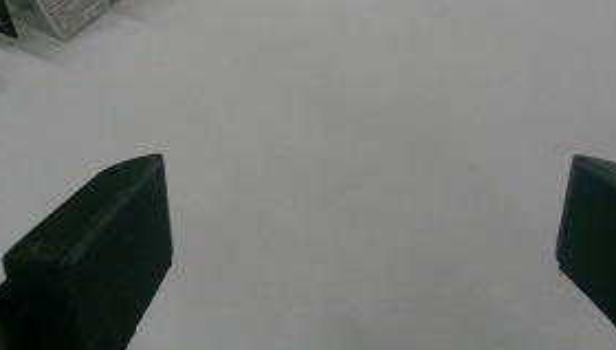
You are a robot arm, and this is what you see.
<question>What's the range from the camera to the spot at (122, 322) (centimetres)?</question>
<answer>7.7 cm.</answer>
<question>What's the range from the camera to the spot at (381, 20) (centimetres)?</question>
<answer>24.0 cm.</answer>
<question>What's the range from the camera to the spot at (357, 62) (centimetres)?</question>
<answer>22.5 cm.</answer>
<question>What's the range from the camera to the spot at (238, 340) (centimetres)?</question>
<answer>15.9 cm.</answer>
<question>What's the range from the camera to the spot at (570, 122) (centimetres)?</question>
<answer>19.4 cm.</answer>
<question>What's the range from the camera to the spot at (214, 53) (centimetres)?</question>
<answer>23.8 cm.</answer>
